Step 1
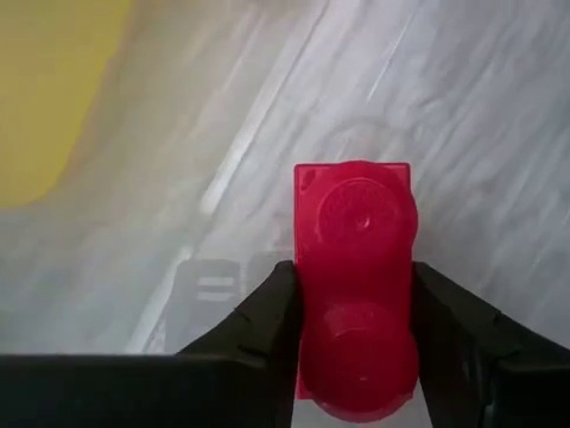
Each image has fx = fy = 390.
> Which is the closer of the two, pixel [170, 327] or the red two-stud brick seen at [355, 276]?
the red two-stud brick seen at [355, 276]
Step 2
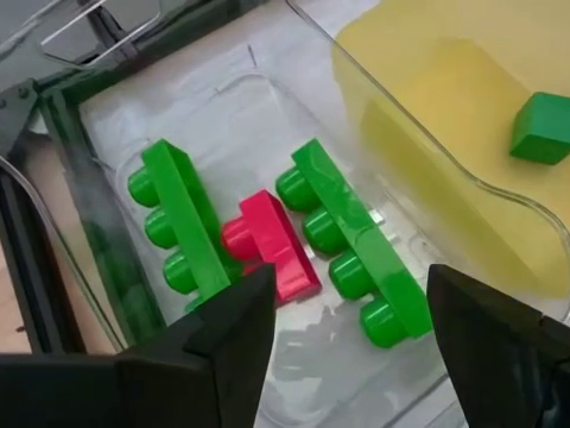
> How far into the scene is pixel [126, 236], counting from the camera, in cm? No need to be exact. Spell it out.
twenty-seven centimetres
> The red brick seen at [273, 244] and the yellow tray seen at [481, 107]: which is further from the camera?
the yellow tray
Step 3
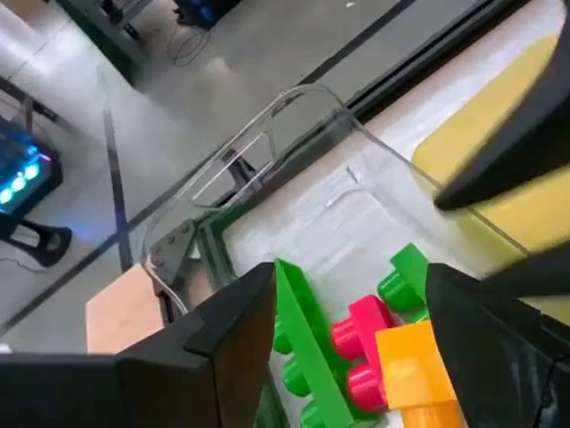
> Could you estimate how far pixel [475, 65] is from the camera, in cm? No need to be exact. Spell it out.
thirty-three centimetres
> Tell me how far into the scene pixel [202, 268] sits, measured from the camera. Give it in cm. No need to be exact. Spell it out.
thirty-six centimetres
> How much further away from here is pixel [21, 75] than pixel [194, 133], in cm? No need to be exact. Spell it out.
one hundred fifty-four centimetres
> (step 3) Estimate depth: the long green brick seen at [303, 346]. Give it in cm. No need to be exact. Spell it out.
twenty-four centimetres
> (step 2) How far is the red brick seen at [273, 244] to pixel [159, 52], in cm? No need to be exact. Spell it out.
twenty centimetres
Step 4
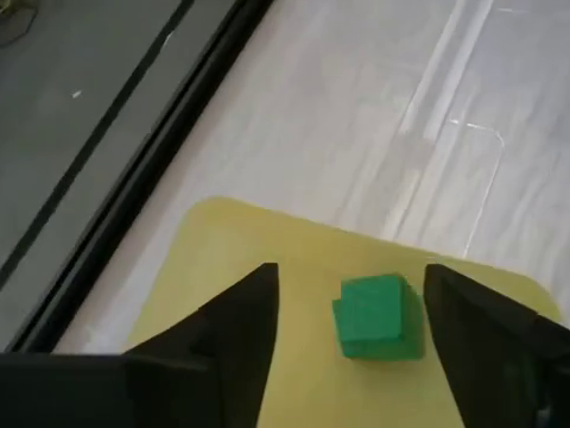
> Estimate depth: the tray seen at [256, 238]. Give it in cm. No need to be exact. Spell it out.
twenty-three centimetres
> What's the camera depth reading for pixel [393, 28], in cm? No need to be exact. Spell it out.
thirty-one centimetres
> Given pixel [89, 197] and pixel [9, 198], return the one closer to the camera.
pixel [89, 197]
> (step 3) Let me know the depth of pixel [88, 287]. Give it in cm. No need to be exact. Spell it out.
one hundred eighty-three centimetres
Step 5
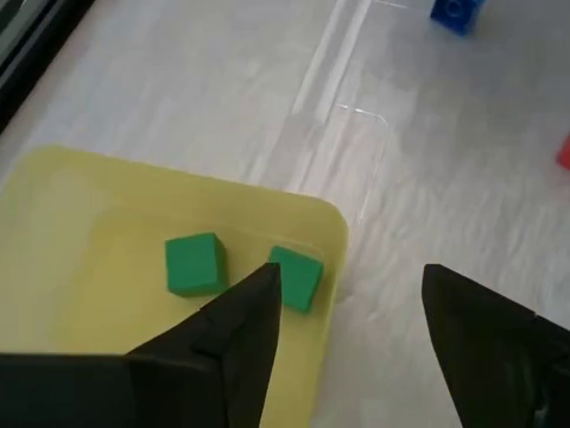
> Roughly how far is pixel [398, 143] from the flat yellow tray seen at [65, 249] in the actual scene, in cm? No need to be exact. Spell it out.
twenty-four centimetres
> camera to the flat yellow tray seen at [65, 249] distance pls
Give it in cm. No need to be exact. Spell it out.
twenty-seven centimetres
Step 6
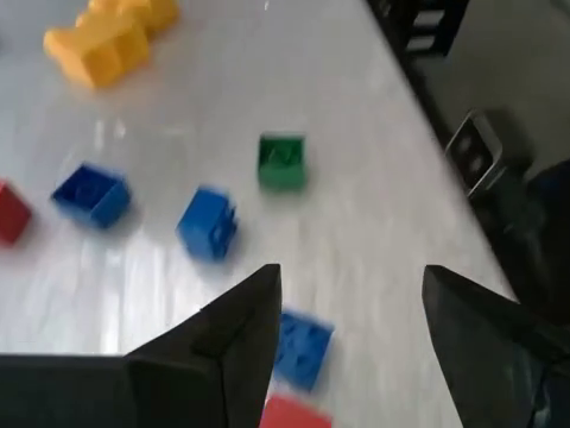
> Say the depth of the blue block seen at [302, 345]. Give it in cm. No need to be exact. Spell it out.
nineteen centimetres
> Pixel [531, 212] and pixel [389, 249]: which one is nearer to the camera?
pixel [531, 212]
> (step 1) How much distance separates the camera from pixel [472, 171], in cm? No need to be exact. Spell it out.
twelve centimetres
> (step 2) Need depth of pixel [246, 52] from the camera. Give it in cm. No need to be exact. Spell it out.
thirty-one centimetres
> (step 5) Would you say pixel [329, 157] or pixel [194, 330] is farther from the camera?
pixel [329, 157]
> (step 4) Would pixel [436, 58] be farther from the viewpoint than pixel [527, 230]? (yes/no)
yes
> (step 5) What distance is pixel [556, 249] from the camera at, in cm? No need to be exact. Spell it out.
twenty-four centimetres
